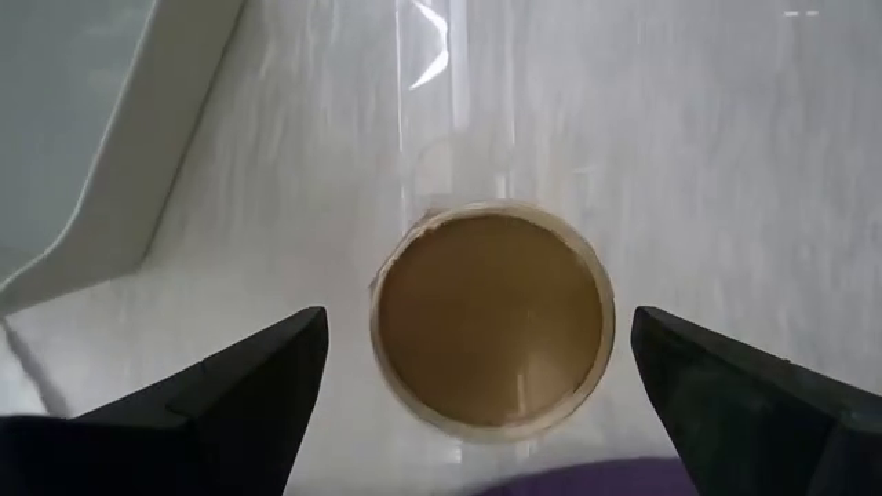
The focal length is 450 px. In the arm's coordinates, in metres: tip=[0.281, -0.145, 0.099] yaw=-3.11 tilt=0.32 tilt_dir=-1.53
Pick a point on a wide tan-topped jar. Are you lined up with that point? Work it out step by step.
Wide tan-topped jar: pixel (491, 320)
Going straight down, the gripper lands at: (485, 329)
Error right in the image: about 0.001 m
Error up in the image: about 0.003 m
Image right, in the arm's axes = (cos(yaw), sin(yaw)) = (cos(-3.11), sin(-3.11)) = (-1.000, -0.032)
Image up, in the arm's axes = (-sin(yaw), cos(yaw)) = (0.032, -1.000)
Move = error right * image right + error up * image up = 0.001 * (-1.000, -0.032) + 0.003 * (0.032, -1.000) = (-0.001, -0.003) m
Target = tip + move = (0.281, -0.145) + (-0.001, -0.003) = (0.280, -0.148) m
Distance to move = sqrt((-0.001)^2 + (-0.003)^2) = 0.003 m
Lined up (within 0.02 m)? 0.003 < 0.02, so yes
